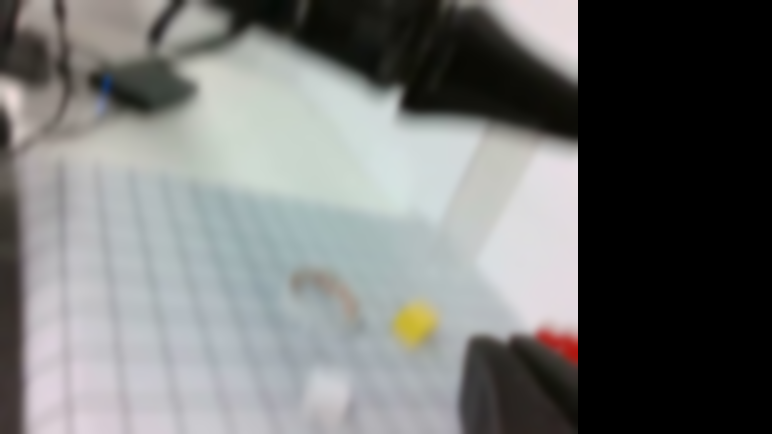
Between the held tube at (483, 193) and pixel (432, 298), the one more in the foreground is pixel (432, 298).
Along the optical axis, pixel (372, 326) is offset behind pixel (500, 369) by 47.0 centimetres.
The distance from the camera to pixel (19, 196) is 51.7 centimetres.
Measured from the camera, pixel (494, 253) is 77.9 centimetres away.
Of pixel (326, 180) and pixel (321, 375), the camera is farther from pixel (326, 180).
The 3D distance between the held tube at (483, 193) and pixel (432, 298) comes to 24.3 centimetres.
